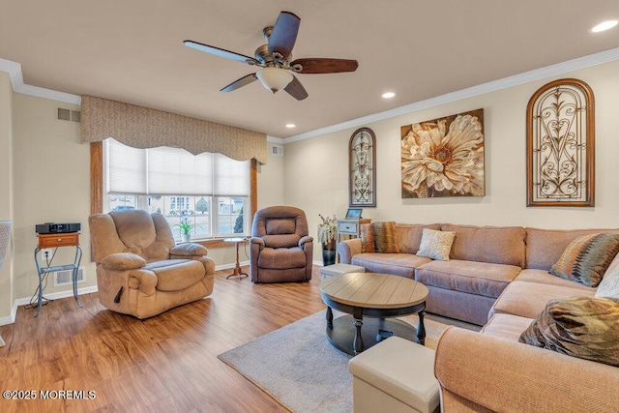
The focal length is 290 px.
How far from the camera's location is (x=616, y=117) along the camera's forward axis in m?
2.75

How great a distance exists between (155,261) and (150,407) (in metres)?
2.21

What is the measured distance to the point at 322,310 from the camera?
3176mm

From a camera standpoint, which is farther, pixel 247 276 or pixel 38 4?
pixel 247 276

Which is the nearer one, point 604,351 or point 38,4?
point 604,351

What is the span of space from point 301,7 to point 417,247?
3001 millimetres

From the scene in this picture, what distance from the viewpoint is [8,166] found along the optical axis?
2.86 m

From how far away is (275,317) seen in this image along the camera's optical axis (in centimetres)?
301

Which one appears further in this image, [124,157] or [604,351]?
[124,157]

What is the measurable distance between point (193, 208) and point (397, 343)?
4292 millimetres

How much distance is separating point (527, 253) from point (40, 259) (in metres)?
5.62

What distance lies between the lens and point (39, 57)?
2762 millimetres

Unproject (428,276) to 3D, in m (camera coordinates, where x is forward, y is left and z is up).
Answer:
(3.02, -1.24, -0.72)

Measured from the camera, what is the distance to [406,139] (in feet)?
13.9

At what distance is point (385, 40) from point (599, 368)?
8.38ft

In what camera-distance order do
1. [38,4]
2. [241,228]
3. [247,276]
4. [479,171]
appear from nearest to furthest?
[38,4] → [479,171] → [247,276] → [241,228]

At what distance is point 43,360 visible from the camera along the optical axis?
2201 mm

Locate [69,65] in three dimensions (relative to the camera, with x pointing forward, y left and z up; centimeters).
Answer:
(291, 241, 142)

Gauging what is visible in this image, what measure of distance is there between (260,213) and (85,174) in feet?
8.04

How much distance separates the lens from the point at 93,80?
3262 mm

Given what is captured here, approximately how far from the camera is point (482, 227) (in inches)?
135

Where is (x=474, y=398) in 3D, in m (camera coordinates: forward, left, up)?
(1.03, -0.59, -0.68)

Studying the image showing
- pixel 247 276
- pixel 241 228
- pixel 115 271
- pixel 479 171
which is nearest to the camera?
pixel 115 271
